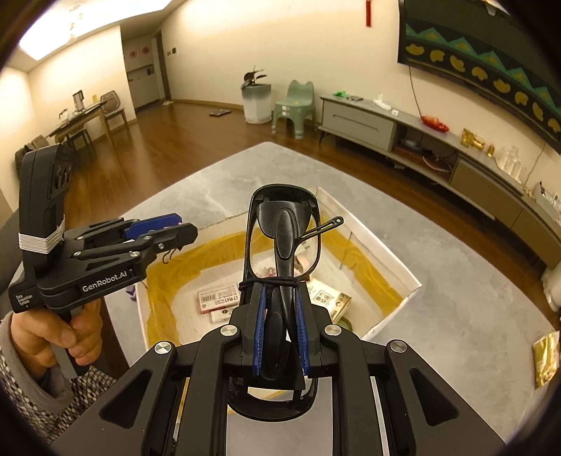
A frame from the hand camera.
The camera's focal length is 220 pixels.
(1) need distance the spot at <135, 385> to the spot at <424, 177>
Answer in feet. Answer in a sentence.
Solution: From the spot at <135, 385> to the spot at <424, 177> it is 6.3ft.
(2) the depth at the spot at <411, 255> in feet? Answer in a sentence.
Solution: Looking through the camera, the spot at <411, 255> is about 1.3ft away.
(3) How far is the spot at <293, 57> from me, looking through this camera in feet? Answer in a sentence.
Solution: The distance from the camera to the spot at <293, 57> is 5.4ft.
(4) For the log: distance between the spot at <411, 255> and the spot at <102, 184> in feet? Answer in a sentence.
Solution: distance from the spot at <411, 255> to the spot at <102, 184> is roughly 8.1ft
(5) Is the spot at <444, 183> located more distant from the camera compared to the spot at <102, 184>? Write 1 for yes and 0 for no.
Solution: 0
(6) Depth reading at the spot at <300, 56> in feet? Answer in a sentence.
Solution: In camera coordinates, the spot at <300, 56> has a depth of 5.2ft.
(7) distance camera the spot at <424, 177>
Answer in feet. Answer in a sentence.
Solution: From the viewpoint of this photo, the spot at <424, 177> is 4.7ft away.
(8) Check whether the distance from the camera to the spot at <135, 385> is below 0.071ft. Write 1 for yes and 0 for no.
Solution: 0
